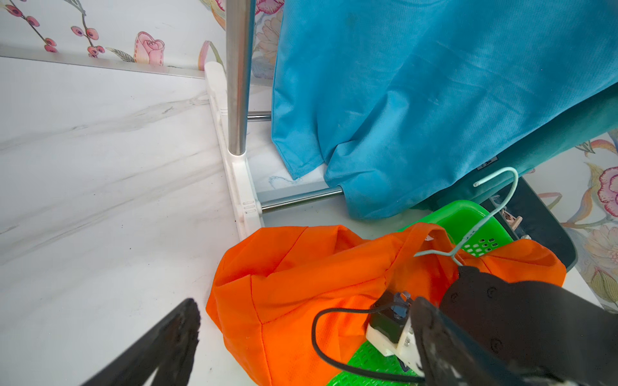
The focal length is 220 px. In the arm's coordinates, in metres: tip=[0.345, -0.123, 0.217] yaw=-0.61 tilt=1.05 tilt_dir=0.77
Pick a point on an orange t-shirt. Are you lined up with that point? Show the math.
Orange t-shirt: pixel (301, 267)
Going straight down, the gripper lands at: (271, 318)
Gap right in the picture ≈ 0.021 m
Gap up in the picture ≈ 0.036 m
Picture right, in the arm's axes = (cos(yaw), sin(yaw)) = (cos(-0.61), sin(-0.61)) = (0.820, -0.573)
Picture up, in the arm's axes = (-sin(yaw), cos(yaw)) = (0.573, 0.820)
Move = gap right * picture right + gap up * picture up = 0.021 * (0.820, -0.573) + 0.036 * (0.573, 0.820) = (0.038, 0.017) m
New position = tip + move = (0.345, -0.123) + (0.038, 0.017) = (0.383, -0.106) m
Length of the move = sqrt(0.038^2 + 0.017^2) = 0.042 m
Lined up (within 0.02 m)? 0.042 >= 0.02, so no
